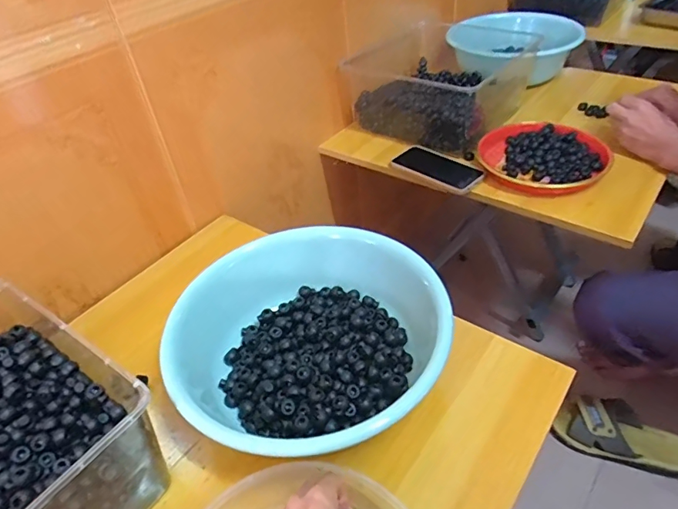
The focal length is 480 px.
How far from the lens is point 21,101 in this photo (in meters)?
0.547

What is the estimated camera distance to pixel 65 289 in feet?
2.228

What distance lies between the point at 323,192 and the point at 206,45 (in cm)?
40.3

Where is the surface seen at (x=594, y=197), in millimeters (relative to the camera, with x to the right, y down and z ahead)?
(494, -111, 929)

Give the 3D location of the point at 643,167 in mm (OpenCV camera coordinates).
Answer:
(541, -154, 852)

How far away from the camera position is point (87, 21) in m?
0.575

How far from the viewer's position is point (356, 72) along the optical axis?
966mm

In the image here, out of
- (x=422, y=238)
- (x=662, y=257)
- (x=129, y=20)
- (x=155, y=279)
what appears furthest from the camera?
(x=662, y=257)

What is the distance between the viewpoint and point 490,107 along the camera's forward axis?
1108 millimetres

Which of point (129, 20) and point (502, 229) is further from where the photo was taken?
point (502, 229)

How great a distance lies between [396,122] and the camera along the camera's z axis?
94.7 cm

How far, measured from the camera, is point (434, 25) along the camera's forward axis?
106.7cm

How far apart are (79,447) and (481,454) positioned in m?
0.451

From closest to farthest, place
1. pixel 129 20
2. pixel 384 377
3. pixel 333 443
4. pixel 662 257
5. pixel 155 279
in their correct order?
pixel 333 443 < pixel 384 377 < pixel 129 20 < pixel 155 279 < pixel 662 257

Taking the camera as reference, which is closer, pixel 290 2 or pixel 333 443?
pixel 333 443

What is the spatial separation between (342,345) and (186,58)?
473 mm

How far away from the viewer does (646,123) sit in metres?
0.786

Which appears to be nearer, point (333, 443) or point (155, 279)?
point (333, 443)

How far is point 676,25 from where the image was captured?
1.199 metres

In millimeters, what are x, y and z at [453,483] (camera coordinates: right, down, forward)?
(143, 287, 602)

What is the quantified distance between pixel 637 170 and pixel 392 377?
647 mm

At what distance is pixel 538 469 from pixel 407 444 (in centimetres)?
44.8

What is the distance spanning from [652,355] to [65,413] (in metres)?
0.806
